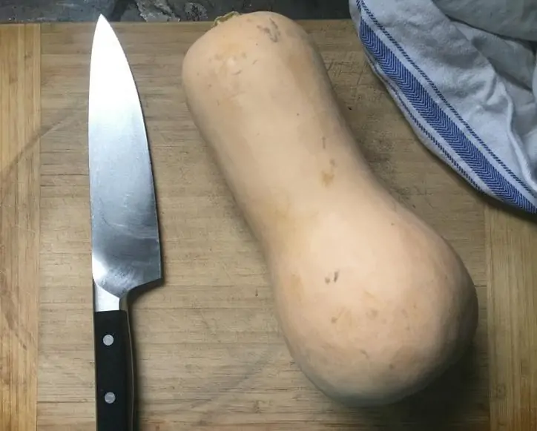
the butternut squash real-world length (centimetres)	28.0
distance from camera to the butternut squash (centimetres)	71.0
